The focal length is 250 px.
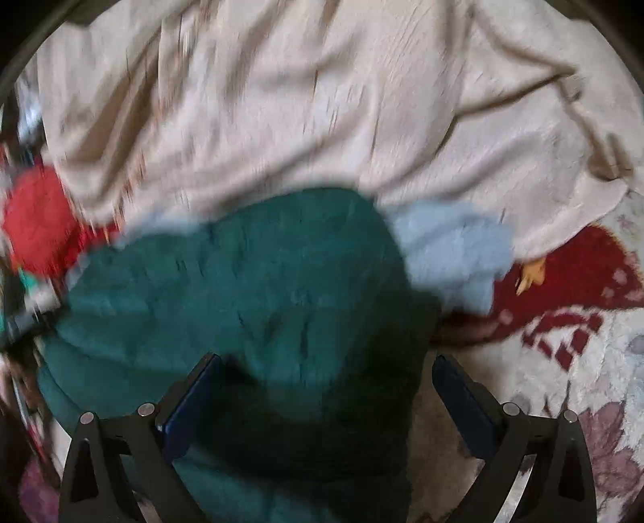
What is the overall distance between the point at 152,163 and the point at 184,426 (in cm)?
36.1

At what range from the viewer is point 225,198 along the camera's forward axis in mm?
268

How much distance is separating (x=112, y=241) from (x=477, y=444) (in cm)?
54.4

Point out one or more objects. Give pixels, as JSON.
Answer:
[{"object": "floral red-and-cream bedcover", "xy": [563, 342]}, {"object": "jacket", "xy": [241, 289]}]

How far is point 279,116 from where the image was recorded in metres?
0.235

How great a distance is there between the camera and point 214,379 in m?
0.101

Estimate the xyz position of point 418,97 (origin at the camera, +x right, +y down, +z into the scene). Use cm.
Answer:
(9.0, -17.8, 17.4)

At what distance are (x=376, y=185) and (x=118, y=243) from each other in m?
0.428

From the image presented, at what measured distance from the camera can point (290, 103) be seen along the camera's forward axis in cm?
22.8

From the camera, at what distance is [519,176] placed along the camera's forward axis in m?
0.179

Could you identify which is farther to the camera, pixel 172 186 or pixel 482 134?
pixel 172 186

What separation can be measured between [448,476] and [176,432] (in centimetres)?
16.2

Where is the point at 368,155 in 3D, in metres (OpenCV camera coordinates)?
(0.048, -0.140, 0.242)

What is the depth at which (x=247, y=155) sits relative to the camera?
25.1 cm

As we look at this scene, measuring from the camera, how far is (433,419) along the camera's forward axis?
14.7 centimetres

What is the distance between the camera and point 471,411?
0.070m

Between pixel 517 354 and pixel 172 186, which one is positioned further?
pixel 172 186

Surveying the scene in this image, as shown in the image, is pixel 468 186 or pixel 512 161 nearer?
pixel 512 161
